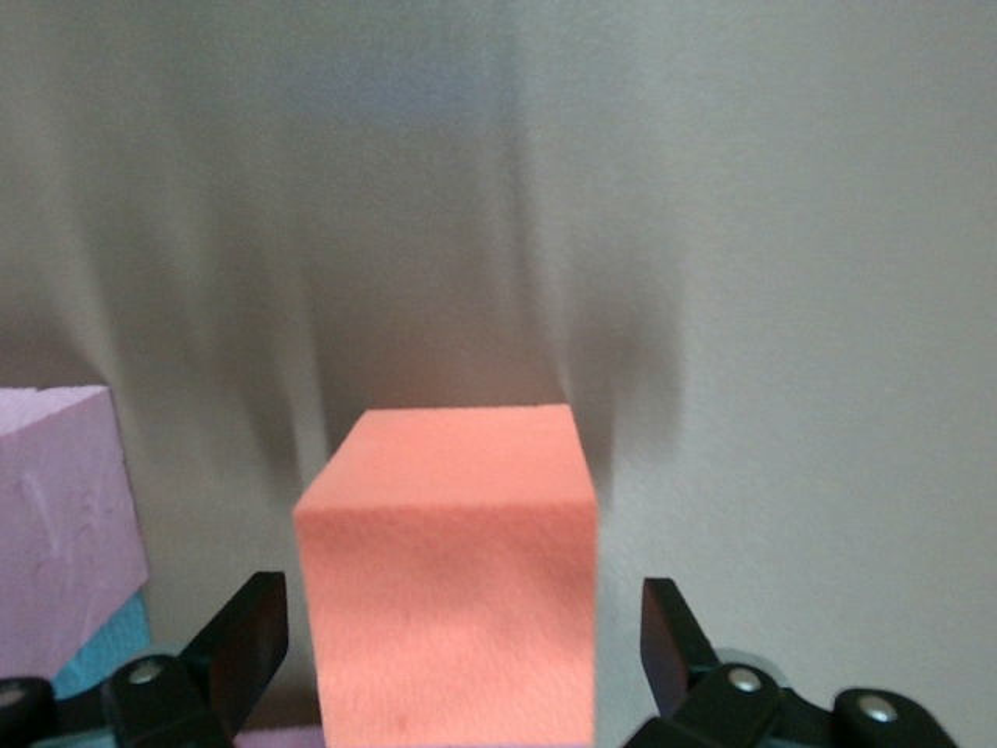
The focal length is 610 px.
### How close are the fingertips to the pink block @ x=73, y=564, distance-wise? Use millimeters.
Approximately 103 mm

